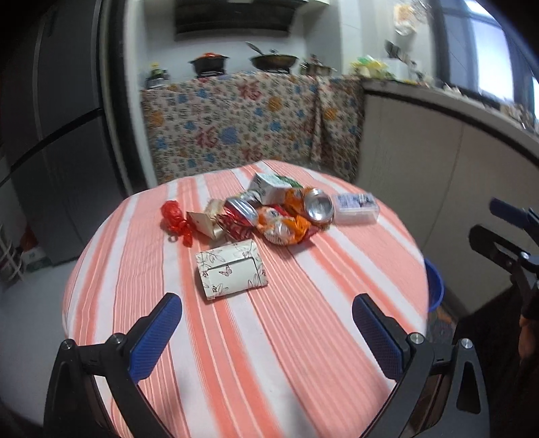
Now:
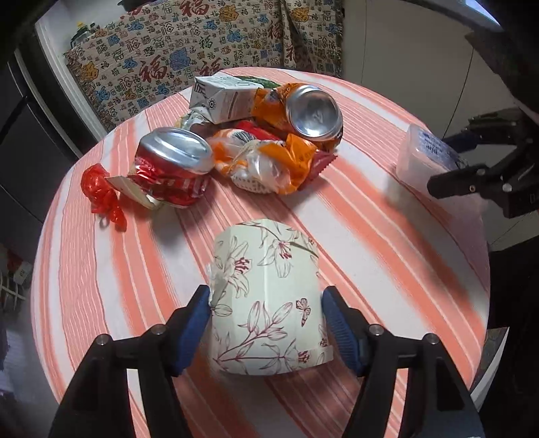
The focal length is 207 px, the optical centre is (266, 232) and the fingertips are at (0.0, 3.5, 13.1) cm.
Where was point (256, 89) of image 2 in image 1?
[288, 187]
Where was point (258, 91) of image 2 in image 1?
[290, 189]
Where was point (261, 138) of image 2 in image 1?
[284, 215]
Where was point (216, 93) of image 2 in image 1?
[266, 186]
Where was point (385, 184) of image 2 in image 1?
[349, 248]
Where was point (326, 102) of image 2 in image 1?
[327, 201]
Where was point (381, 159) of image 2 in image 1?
[351, 236]
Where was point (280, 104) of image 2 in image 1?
[301, 199]
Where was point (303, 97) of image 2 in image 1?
[314, 197]
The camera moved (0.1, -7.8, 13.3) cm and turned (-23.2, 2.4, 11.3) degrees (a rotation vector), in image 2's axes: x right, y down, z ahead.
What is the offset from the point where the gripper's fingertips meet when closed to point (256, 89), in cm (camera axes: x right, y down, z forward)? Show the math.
Same point in image 1: (288, 187)
Lens distortion: too large to triangulate
Estimated depth ~ 17.4 cm
Right of the camera ~ -1.0 cm
Down from the camera ~ -14.6 cm
From the fingertips = (right, down, depth) - fingertips = (-1.0, -14.6, 17.4) - (0.0, 3.5, 13.1) = (-1.0, -18.1, 4.3) cm
Is that point where the fingertips would close? no
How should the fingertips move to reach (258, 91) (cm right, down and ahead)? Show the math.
Same point in image 1: (290, 189)
Lens distortion: too large to triangulate
Estimated depth ~ 17.1 cm
Right of the camera ~ -0.7 cm
Down from the camera ~ -14.0 cm
From the fingertips = (right, down, depth) - fingertips = (-0.7, -14.0, 17.1) - (0.0, 3.5, 13.1) = (-0.7, -17.5, 4.0) cm
Is that point where the fingertips would close? no
